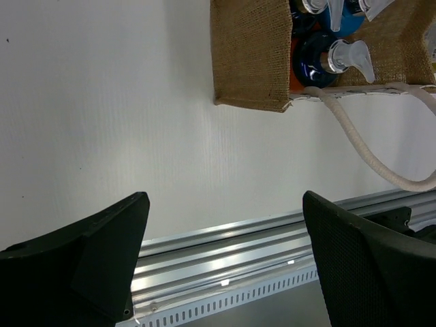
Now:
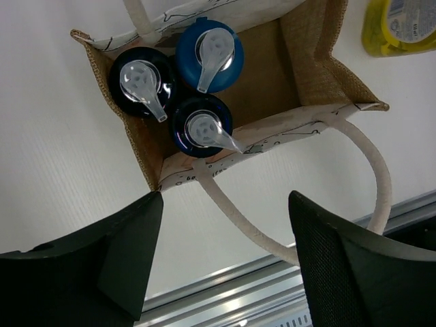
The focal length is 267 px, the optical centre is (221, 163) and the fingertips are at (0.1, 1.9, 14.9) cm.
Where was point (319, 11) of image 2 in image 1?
[408, 6]
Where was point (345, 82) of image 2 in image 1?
[414, 65]
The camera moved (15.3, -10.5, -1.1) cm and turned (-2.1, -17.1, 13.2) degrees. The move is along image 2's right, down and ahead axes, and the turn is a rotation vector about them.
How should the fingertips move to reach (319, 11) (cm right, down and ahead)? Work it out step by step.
In image 1: (408, 6)
Lens distortion: small
Without the rotation = (408, 6) rotated by (2.1, 17.1, -13.2) degrees = (508, -121)
Shift in x = 508 - 319 = 189 px
Pixels from centre = 508 - 221 = 287 px
Depth = (focal length * move right - pixels from centre * move ahead) / shift = (267 * 15.3 - 287 * (-1.1)) / 189 = (4085.1 - (-315.7)) / 189 = 4400.8 / 189 = 23.3 cm
Right of the camera: about 8.7 cm
Down from the camera: about -13.5 cm
Offset = (right, down, depth) - fingertips = (8.7, -13.5, 23.3) - (0.1, 1.9, 14.9) = (8.6, -15.4, 8.4) cm
Between the fingers? no
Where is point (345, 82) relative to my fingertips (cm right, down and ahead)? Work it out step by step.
In image 1: (414, 65)
Lens distortion: small
Without the rotation = (414, 65) rotated by (2.1, 17.1, -13.2) degrees = (536, -48)
Shift in x = 536 - 345 = 191 px
Pixels from centre = 536 - 221 = 315 px
Depth = (focal length * move right - pixels from centre * move ahead) / shift = (267 * 15.3 - 315 * (-1.1)) / 191 = (4085.1 - (-346.5)) / 191 = 4431.6 / 191 = 23.2 cm
Right of the camera = (x - centre x) * depth / focal length = (345 - 221) * 23.2 / 267 = 10.8 cm
Down from the camera = (y - centre y) * depth / focal length = (82 - 163) * 23.2 / 267 = -7.0 cm
Offset = (right, down, depth) - fingertips = (10.8, -7.0, 23.2) - (0.1, 1.9, 14.9) = (10.7, -8.9, 8.3) cm
Between the fingers? no
